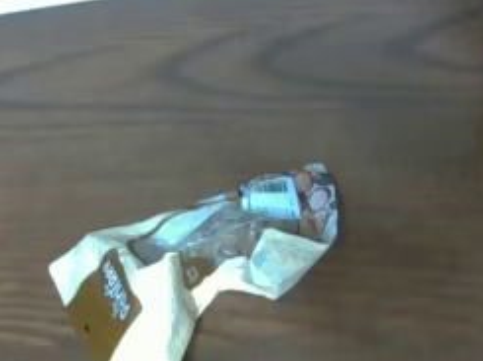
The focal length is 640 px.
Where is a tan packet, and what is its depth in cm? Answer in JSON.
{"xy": [144, 273], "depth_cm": 42.7}
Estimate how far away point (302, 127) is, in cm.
50.8
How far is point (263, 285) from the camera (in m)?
0.428
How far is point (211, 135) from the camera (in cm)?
52.8
